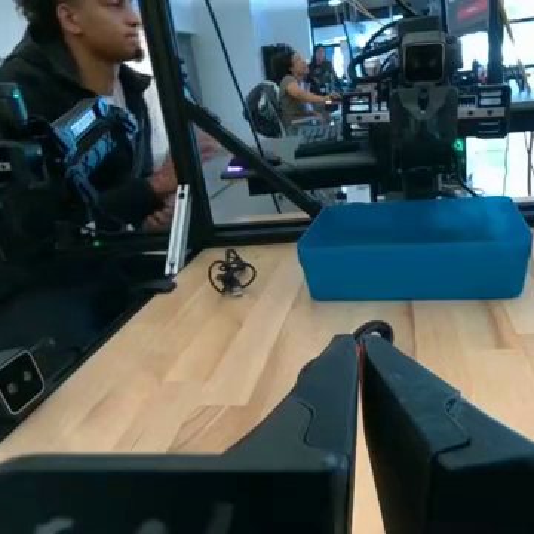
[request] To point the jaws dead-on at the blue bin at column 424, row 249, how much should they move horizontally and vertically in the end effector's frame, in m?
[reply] 0.095 m right and 0.097 m down
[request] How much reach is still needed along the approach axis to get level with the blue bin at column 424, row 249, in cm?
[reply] about 37.0 cm
